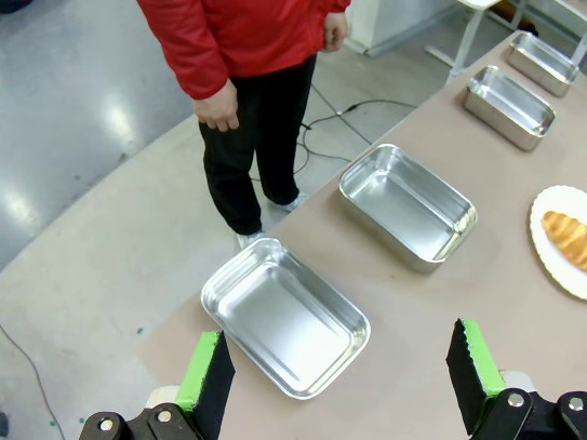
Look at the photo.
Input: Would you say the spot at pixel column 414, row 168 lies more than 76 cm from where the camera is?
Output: no
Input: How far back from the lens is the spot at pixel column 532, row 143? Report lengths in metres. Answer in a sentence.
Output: Measured from the camera, the spot at pixel column 532, row 143 is 0.627 m away.
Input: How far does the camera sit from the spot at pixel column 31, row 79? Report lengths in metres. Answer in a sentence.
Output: From the lens, the spot at pixel column 31, row 79 is about 2.114 m away.
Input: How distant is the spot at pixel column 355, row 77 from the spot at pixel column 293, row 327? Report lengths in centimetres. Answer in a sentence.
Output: The vector from the spot at pixel column 293, row 327 to the spot at pixel column 355, row 77 has a length of 185.4 cm.
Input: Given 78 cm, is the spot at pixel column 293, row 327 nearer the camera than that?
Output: yes
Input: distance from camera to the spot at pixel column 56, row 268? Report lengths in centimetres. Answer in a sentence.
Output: In this image, the depth of the spot at pixel column 56, row 268 is roughly 148.0 cm.
